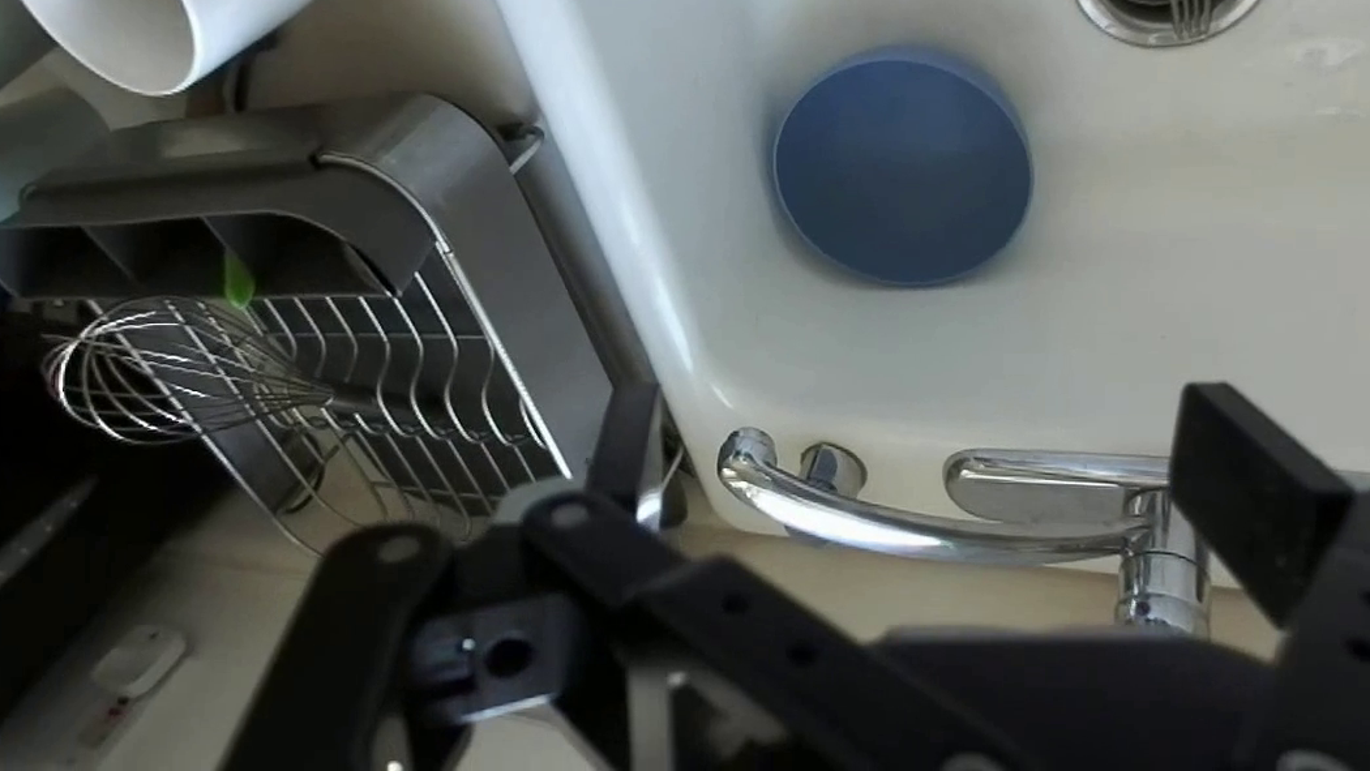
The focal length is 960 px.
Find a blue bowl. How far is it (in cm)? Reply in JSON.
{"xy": [903, 166], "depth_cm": 67.4}
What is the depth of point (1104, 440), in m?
0.563
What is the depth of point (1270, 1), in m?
0.558
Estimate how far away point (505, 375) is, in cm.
56.9
